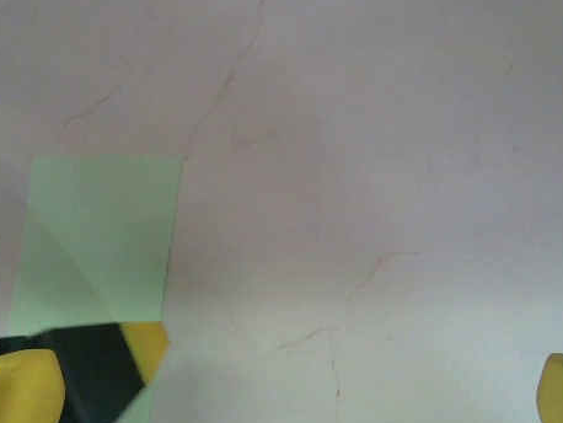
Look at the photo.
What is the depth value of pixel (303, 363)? 28.0 cm
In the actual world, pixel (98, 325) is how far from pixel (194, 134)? 15.5 cm
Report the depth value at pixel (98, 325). 24.4 cm
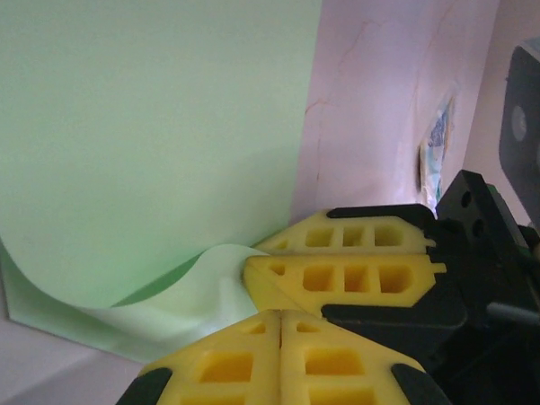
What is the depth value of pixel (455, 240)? 12.5 cm
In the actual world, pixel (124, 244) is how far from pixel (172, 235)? 1.5 cm
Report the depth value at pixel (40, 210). 7.3 cm
